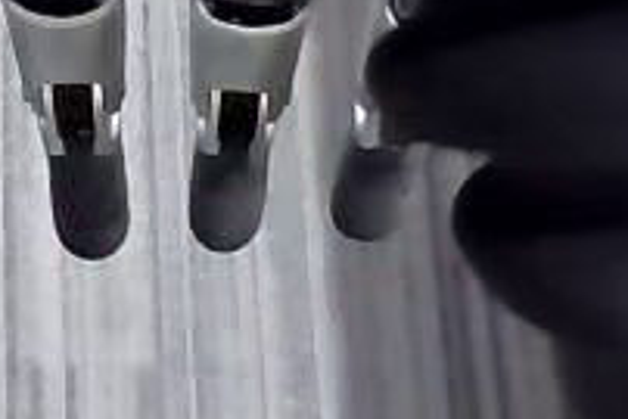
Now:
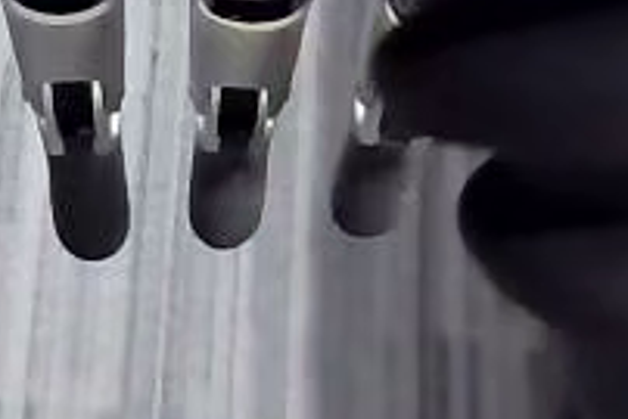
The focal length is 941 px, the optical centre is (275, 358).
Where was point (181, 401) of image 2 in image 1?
[215, 350]
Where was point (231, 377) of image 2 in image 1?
[260, 321]
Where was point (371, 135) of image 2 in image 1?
on the gripper
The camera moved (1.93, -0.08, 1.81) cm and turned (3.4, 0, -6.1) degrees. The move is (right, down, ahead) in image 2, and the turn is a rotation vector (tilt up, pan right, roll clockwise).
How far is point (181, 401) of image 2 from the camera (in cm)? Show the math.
Same point in image 1: (215, 350)
Lens distortion: small
With the camera's turn undone = (215, 350) rotated by (-3.4, 0, 6.1) degrees = (213, 399)
Disparity in x = 213 - 181 = 32 px
Pixels from centre = 213 - 275 = -62 px
Depth = (focal length * move right - pixels from centre * move ahead) / disparity = (941 * 1.93 - (-62) * 1.81) / 32 = (1816.13 - (-112.22)) / 32 = 1928.35 / 32 = 60.3 cm
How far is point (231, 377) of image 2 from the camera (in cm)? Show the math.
Same point in image 1: (260, 321)
Lens distortion: small
With the camera's turn undone = (260, 321) rotated by (-3.4, 0, 6.1) degrees = (261, 375)
Disparity in x = 261 - 231 = 30 px
Pixels from centre = 261 - 275 = -14 px
Depth = (focal length * move right - pixels from centre * move ahead) / disparity = (941 * 1.93 - (-14) * 1.81) / 30 = (1816.13 - (-25.34)) / 30 = 1841.47 / 30 = 61.4 cm
